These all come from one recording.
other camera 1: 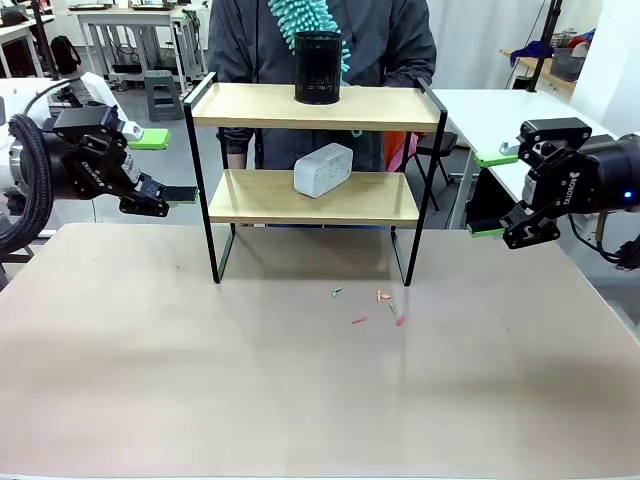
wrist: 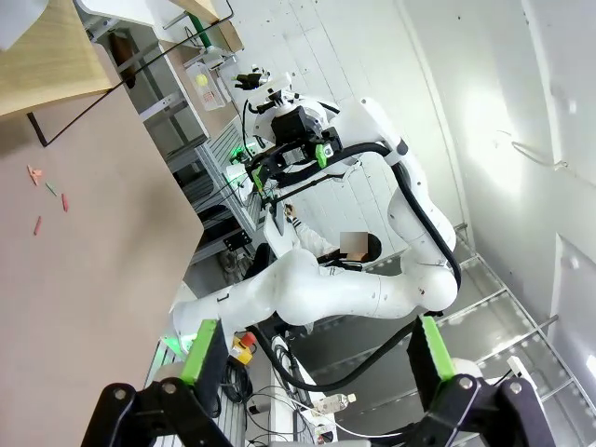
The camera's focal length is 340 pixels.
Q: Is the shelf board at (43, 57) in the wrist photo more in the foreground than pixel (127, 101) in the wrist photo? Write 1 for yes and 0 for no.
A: 1
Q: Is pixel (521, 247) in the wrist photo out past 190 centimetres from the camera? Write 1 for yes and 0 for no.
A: 1
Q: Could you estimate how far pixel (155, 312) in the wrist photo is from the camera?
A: 56.7 centimetres
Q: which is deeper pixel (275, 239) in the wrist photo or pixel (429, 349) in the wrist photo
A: pixel (275, 239) in the wrist photo
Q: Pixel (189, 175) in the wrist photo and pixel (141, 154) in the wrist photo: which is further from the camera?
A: pixel (189, 175) in the wrist photo
